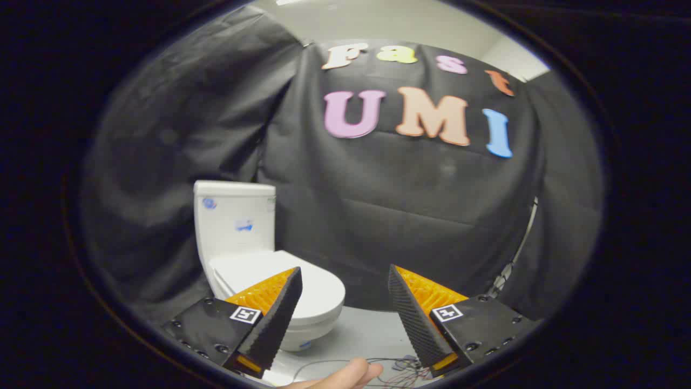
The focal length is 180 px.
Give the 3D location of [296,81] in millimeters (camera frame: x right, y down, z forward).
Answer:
(-319, -811, 777)

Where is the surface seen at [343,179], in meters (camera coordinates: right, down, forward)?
(-0.031, -0.110, 0.767)

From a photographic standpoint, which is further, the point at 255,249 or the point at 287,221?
the point at 287,221

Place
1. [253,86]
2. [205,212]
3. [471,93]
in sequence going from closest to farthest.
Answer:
[205,212] < [471,93] < [253,86]

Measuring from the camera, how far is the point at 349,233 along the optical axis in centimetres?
78.1

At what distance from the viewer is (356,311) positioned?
757mm

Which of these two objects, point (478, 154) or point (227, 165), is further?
point (227, 165)

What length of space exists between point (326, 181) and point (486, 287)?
1054 millimetres

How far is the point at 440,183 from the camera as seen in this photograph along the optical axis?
647 millimetres

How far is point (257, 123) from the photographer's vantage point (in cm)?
75.8

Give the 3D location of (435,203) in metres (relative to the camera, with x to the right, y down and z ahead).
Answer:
(0.345, 0.008, 0.660)

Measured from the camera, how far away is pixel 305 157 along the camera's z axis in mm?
824

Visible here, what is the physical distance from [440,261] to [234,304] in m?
0.798

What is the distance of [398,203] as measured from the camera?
70.5 cm

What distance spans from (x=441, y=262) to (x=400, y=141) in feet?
2.063

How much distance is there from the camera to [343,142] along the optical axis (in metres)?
0.753

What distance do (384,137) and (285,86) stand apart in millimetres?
693

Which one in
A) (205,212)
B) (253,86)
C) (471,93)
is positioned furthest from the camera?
(253,86)

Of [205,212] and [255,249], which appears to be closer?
[205,212]

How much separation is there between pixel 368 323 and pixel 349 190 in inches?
29.25

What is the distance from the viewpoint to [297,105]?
2.618 ft

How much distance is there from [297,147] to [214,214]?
1.810 feet

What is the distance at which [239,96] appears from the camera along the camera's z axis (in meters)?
0.598
